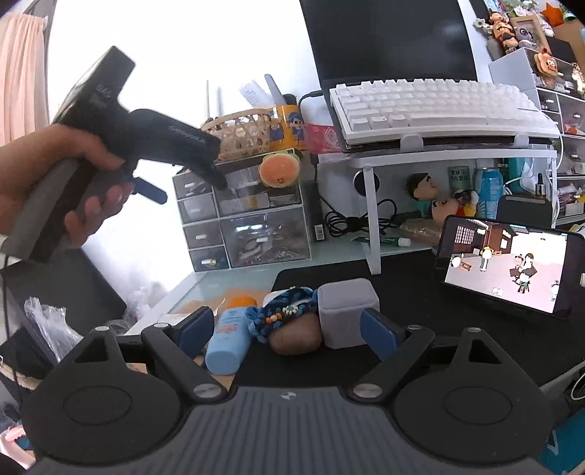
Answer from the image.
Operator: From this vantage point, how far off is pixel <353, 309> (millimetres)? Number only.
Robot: 202
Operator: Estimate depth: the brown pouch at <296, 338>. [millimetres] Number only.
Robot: 210
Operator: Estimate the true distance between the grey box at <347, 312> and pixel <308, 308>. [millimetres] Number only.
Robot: 46
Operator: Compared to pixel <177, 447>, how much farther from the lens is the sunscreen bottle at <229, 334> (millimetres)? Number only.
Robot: 194
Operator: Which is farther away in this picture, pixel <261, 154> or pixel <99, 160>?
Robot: pixel <261, 154>
